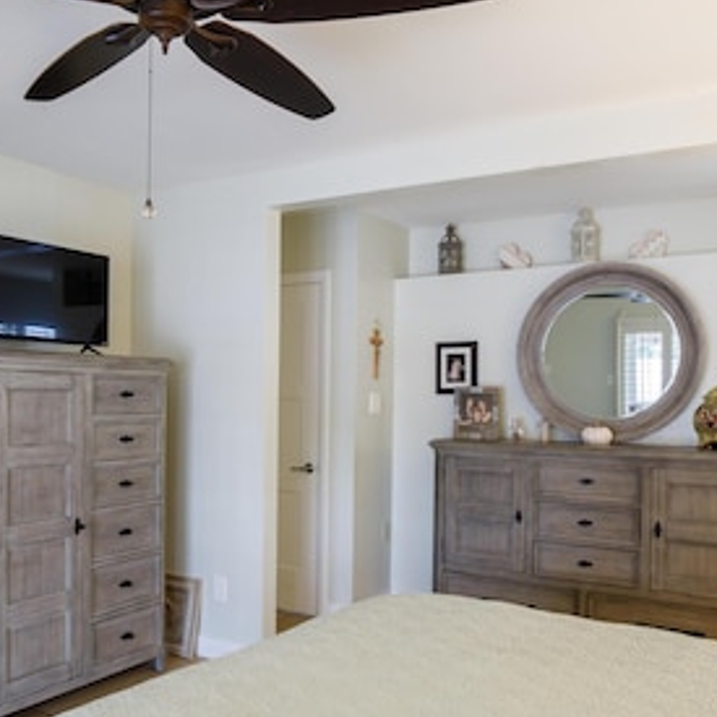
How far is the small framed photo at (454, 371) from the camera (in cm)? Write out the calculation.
Endpoints: (453, 341), (453, 394)
True size ≈ 31.3 cm
Size in the image = 394 − 341 = 53 px
Focal length ≈ 800 px
Distance from the camera = focal length × true size / size in the image = 800 × 31.3 / 53 = 472.5 cm
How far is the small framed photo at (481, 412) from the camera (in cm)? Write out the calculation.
Endpoints: (478, 386), (478, 439)
True size ≈ 29.3 cm
Size in the image = 439 − 386 = 53 px
Distance from the camera = focal length × true size / size in the image = 800 × 29.3 / 53 = 442.3 cm
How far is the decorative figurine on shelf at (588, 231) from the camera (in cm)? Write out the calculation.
Endpoints: (585, 207), (585, 262)
True size ≈ 29.8 cm
Size in the image = 262 − 207 = 55 px
Distance from the camera = focal length × true size / size in the image = 800 × 29.8 / 55 = 433.5 cm
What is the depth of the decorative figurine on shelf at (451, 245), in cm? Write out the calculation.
Endpoints: (451, 223), (451, 274)
True size ≈ 30.1 cm
Size in the image = 274 − 223 = 51 px
Distance from the camera = focal length × true size / size in the image = 800 × 30.1 / 51 = 472.2 cm
